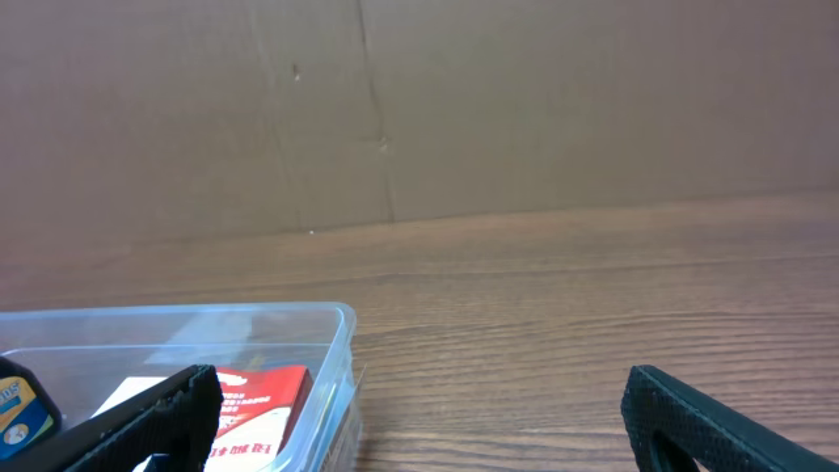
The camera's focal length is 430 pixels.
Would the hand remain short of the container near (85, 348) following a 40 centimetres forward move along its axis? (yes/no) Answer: no
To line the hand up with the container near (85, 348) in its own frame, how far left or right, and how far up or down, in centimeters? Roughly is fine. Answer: left: 27 centimetres, then down: 15 centimetres
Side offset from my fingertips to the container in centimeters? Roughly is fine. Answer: left: 27 centimetres
